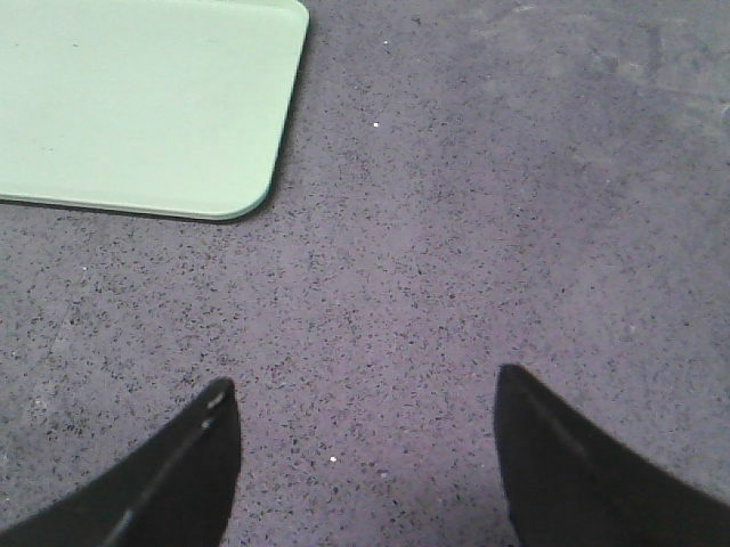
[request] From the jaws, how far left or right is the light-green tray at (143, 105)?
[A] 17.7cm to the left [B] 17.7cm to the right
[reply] A
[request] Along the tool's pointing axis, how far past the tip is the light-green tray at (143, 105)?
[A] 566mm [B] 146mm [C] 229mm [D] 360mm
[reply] D
